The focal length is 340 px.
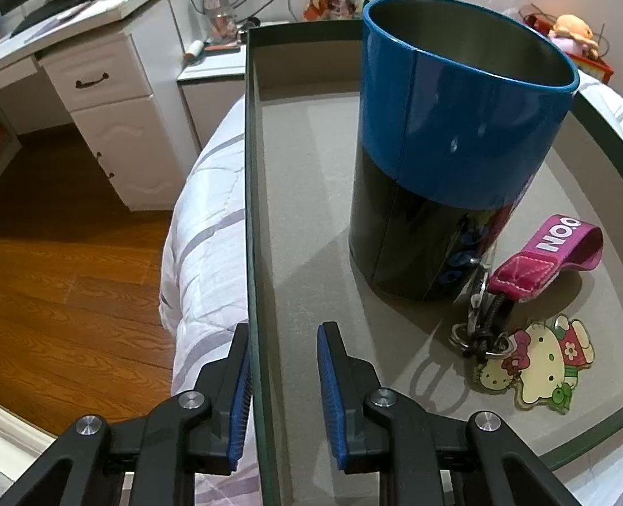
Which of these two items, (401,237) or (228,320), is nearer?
(401,237)

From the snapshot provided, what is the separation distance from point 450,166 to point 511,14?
4.073 feet

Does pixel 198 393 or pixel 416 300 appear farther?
pixel 416 300

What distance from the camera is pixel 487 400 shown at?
124mm

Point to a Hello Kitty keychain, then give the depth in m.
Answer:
[535, 369], 0.127 m

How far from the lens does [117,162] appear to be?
2.983 feet

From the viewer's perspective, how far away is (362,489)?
0.108m

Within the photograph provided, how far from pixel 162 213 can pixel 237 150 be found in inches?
39.94

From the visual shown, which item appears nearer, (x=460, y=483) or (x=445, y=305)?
(x=460, y=483)

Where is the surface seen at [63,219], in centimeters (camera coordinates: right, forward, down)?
(-99.8, 112.5, -13.1)

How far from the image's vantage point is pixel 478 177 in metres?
0.084

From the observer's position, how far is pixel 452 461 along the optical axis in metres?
0.065

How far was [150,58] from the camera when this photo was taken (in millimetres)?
681

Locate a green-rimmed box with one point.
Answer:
[256, 224]

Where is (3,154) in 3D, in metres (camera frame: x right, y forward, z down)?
(-1.793, 1.345, -0.576)

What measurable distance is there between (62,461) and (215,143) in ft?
0.711

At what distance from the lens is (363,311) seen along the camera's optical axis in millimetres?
151

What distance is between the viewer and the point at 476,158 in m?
0.079

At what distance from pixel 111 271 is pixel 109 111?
1.694 ft
